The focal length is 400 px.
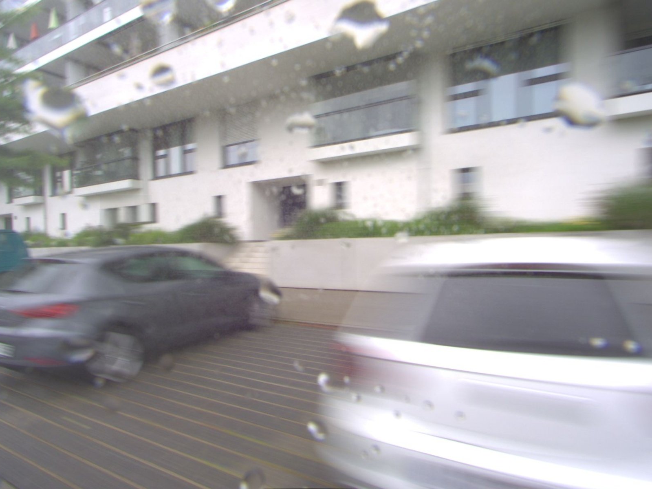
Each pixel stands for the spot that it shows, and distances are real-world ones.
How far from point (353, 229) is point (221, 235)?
5457 mm

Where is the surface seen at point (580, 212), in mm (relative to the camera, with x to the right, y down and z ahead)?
(6220, -744, 10108)

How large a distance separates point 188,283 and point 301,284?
611 cm

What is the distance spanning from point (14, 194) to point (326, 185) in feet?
77.1

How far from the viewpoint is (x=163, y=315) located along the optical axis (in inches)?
187

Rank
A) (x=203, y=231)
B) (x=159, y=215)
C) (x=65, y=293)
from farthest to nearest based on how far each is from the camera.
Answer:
1. (x=159, y=215)
2. (x=203, y=231)
3. (x=65, y=293)

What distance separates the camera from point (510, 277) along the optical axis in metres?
1.90

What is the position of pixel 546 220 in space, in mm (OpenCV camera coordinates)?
(5568, -591, 10432)

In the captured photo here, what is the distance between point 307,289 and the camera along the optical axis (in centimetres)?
1079

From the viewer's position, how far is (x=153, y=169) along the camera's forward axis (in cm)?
1807

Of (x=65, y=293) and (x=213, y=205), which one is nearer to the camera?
(x=65, y=293)

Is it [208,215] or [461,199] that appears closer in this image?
[461,199]

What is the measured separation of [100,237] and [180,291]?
12754mm

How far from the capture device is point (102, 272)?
14.1ft

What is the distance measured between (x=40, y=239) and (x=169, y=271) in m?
18.1

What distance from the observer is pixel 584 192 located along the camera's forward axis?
33.0 feet

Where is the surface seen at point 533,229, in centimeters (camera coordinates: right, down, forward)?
(455, -32, 903)

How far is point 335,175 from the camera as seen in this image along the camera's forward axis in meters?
13.4

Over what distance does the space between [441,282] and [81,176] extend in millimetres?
22672

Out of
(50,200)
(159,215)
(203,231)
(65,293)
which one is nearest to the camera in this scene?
(65,293)

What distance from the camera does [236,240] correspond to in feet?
47.6

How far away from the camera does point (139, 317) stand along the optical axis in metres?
4.49

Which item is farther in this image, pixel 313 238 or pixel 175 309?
pixel 313 238
